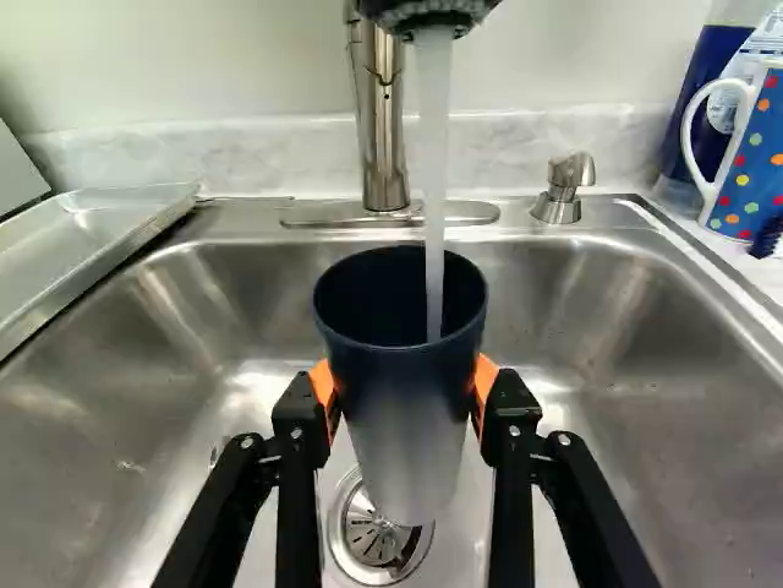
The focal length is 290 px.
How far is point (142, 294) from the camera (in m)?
0.307
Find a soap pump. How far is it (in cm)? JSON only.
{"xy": [563, 185], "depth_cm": 30.4}
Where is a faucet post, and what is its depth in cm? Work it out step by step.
Pixel: (379, 135)
Endpoints: (357, 107), (402, 103)
Size in pixels = sqrt((402 - 357)**2 + (107 - 103)**2) = 45 px
Real size ~ 4.1 cm
Depth = focal length * real size / size in pixels = 290 * 4.1 / 45 = 26.4 cm
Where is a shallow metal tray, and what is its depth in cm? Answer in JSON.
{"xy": [92, 232], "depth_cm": 40.0}
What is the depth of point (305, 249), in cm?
33.4
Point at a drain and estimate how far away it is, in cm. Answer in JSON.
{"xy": [377, 539], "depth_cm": 30.0}
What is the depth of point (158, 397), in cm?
32.5
